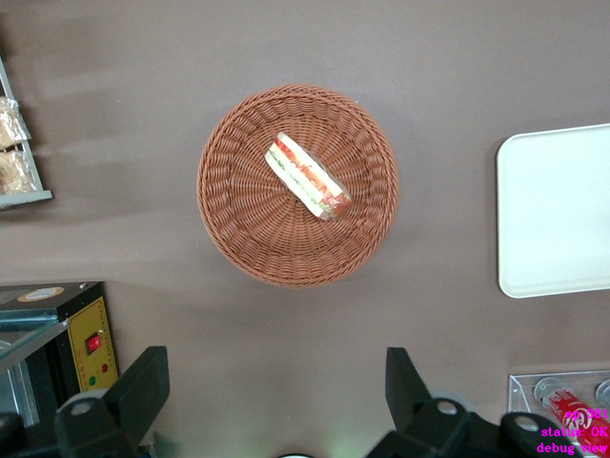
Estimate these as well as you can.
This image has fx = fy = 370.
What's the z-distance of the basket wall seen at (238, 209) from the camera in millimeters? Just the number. 587
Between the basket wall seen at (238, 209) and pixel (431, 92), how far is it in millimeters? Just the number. 345
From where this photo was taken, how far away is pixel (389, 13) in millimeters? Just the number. 534
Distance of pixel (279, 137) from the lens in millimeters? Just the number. 533
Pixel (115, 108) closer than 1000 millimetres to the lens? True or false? True
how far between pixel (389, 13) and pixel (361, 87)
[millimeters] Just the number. 108
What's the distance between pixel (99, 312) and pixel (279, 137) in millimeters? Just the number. 409
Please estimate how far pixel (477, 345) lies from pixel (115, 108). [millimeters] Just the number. 710
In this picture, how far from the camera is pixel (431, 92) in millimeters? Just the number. 555
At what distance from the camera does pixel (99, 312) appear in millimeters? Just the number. 604
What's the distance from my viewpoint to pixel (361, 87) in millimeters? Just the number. 555
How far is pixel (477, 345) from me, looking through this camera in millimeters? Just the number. 639
